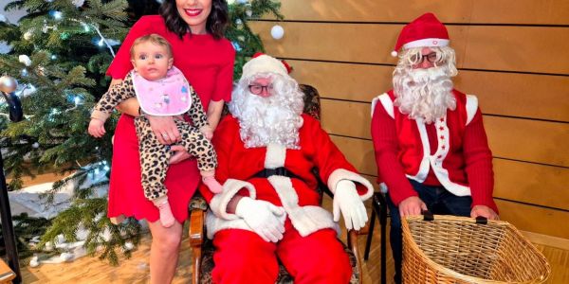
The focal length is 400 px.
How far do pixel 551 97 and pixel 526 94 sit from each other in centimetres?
14

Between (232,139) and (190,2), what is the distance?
703mm

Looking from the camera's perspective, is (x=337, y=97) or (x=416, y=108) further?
(x=337, y=97)

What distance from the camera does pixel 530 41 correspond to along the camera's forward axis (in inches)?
98.9

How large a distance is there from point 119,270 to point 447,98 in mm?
2172

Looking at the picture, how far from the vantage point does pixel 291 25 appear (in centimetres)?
328

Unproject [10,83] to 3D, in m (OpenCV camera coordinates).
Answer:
(-1.05, -0.22, 1.54)

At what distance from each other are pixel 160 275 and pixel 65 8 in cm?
142

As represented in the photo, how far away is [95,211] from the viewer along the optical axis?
2.21 metres

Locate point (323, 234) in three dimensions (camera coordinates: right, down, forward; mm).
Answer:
(172, 404, 1756)

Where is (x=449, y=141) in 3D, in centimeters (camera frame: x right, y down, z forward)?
(86, 0, 210)

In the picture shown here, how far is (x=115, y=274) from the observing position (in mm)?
2463

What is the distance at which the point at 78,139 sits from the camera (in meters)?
2.20

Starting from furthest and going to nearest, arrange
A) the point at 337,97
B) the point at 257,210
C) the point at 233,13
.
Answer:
the point at 337,97 > the point at 233,13 > the point at 257,210

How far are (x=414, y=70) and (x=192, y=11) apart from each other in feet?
3.78

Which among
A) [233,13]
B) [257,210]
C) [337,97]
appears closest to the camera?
[257,210]

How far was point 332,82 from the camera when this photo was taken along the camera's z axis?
323 centimetres

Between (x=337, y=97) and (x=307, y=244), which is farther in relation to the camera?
(x=337, y=97)

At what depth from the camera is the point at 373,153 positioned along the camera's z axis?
324cm

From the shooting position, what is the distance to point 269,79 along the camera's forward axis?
2125 mm

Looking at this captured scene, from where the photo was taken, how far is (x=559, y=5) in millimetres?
2400

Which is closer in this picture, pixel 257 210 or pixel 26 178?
pixel 257 210

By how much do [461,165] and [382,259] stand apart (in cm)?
67
